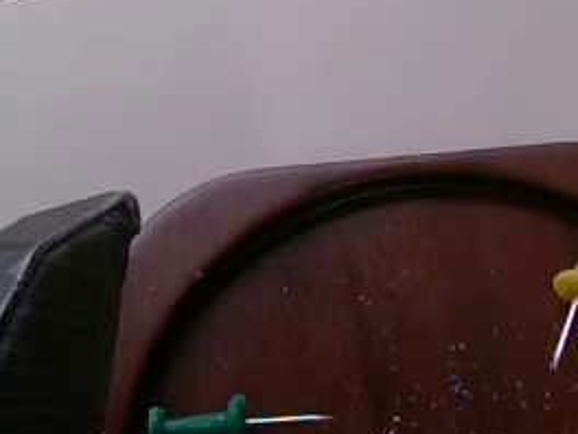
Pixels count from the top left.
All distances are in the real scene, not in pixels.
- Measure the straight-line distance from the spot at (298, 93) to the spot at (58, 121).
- 4.8 cm
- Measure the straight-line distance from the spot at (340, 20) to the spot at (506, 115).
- 3.9 cm
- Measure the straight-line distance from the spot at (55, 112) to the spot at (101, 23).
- 2.4 cm
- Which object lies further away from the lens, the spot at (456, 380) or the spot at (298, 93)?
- the spot at (298, 93)
